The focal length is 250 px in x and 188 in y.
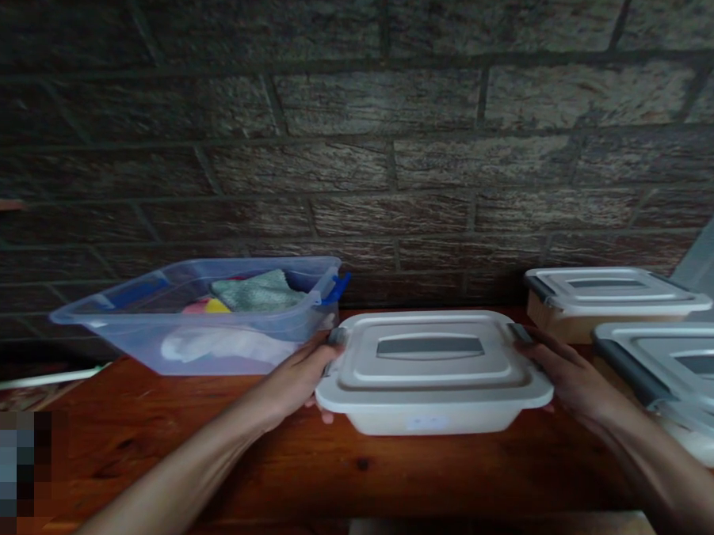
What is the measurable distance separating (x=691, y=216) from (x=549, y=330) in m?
0.41

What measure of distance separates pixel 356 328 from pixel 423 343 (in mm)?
94

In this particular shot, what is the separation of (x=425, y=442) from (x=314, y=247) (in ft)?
1.49

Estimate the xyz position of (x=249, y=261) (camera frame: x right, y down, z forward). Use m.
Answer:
(-0.207, -0.017, 0.565)

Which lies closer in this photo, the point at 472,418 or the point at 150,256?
the point at 472,418

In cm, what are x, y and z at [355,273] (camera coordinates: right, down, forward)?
(0.3, 1.7, 57.0)

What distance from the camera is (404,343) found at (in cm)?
29.7

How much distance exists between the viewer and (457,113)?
36.0cm

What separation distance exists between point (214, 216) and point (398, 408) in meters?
0.53

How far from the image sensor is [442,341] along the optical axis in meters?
0.29

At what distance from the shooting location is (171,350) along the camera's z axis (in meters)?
0.47

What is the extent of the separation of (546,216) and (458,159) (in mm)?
222

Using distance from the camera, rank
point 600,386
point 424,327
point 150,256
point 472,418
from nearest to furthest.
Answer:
point 600,386, point 472,418, point 424,327, point 150,256

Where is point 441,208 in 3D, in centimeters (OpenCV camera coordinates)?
(16.1, -14.8, 44.9)

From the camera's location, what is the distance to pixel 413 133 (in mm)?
389

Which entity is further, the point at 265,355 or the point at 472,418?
the point at 265,355

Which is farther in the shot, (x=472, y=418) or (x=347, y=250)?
(x=347, y=250)

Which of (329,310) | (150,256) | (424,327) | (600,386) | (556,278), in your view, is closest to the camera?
(600,386)

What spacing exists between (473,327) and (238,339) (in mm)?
370

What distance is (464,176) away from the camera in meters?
0.41

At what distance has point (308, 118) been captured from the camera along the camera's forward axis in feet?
1.35

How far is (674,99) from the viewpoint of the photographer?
0.28 m

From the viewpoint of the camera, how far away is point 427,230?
18.86 inches
